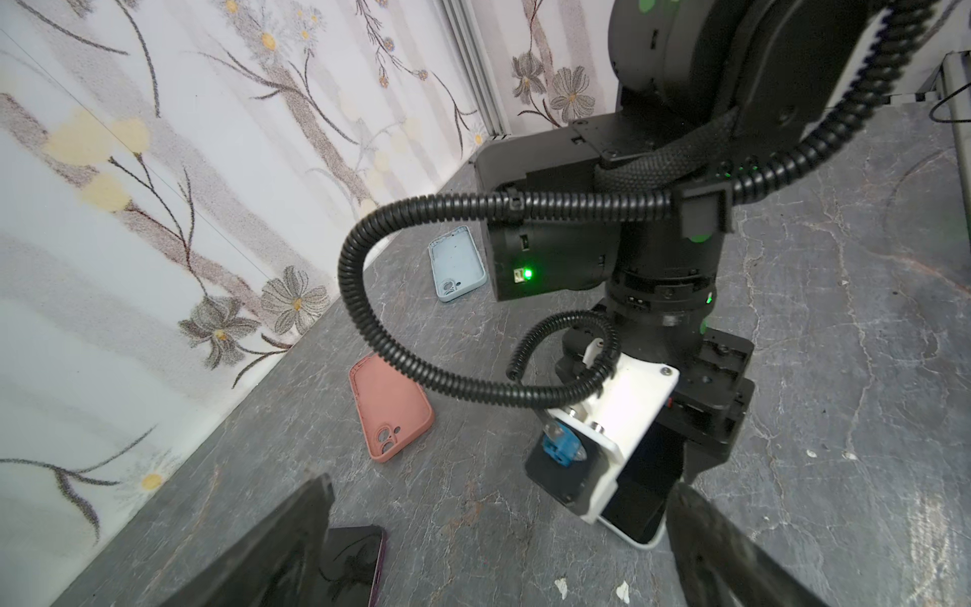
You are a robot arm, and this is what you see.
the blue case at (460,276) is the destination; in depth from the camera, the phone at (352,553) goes farther
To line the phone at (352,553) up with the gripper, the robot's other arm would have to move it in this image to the right.
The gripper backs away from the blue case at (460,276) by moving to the right.
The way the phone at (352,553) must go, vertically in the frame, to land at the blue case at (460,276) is up.
